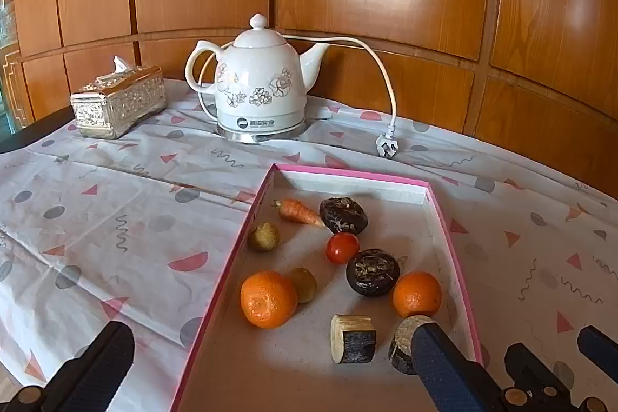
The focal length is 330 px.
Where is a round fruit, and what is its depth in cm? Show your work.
Location: (267, 294)
Endpoints: (240, 299), (297, 299)
Span in the image = 297 - 240 = 57 px
Actual span ~ 3.9 cm
Depth = focal length * actual span / span in the image = 330 * 3.9 / 57 = 22.6 cm
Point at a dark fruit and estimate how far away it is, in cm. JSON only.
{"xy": [372, 273], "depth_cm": 25.0}
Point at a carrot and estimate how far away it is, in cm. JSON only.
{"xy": [291, 209], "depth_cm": 32.7}
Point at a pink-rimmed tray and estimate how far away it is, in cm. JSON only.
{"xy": [270, 392], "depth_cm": 19.6}
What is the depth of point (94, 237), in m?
0.324
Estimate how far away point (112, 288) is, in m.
0.266
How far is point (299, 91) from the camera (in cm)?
47.8
